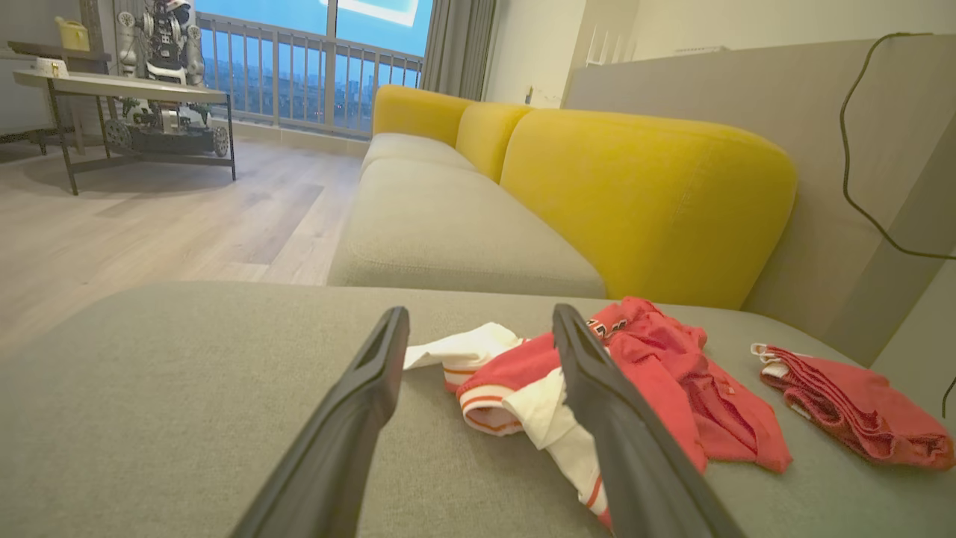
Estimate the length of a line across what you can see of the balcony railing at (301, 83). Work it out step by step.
True size: about 83.9 cm
Edge pixels: (293, 126), (311, 33)
Apparent size = sqrt((311 - 293)^2 + (126 - 33)^2) = 95 px
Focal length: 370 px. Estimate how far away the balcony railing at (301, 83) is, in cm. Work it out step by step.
Depth = focal length * true size / apparent size = 370 * 83.9 / 95 = 326.8 cm
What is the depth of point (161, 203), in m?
1.556
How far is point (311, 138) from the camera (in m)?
3.435
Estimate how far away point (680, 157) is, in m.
0.700
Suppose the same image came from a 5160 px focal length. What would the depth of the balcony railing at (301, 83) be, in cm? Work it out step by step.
Depth = focal length * true size / apparent size = 5160 * 83.9 / 95 = 4557.1 cm
